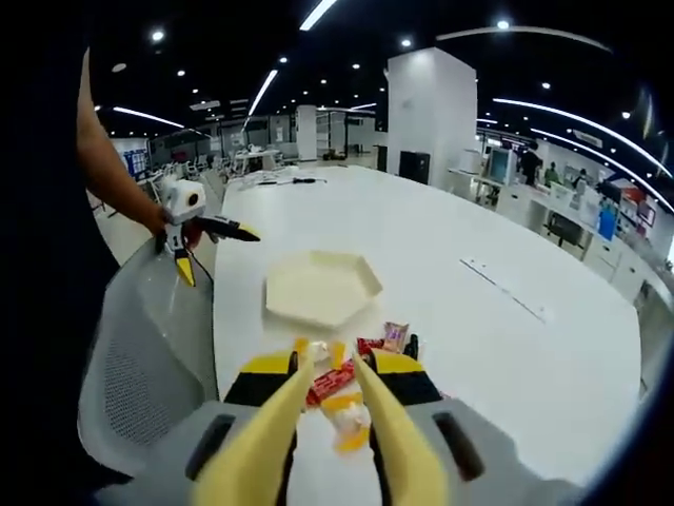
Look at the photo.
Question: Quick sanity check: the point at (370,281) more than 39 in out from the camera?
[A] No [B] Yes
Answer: A

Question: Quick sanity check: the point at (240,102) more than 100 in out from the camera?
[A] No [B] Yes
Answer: B

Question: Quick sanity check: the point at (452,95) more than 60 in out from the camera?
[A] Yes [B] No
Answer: A

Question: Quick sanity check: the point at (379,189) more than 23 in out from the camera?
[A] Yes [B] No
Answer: A

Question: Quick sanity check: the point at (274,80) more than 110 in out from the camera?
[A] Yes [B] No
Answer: A

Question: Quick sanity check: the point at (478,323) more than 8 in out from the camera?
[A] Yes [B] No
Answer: A

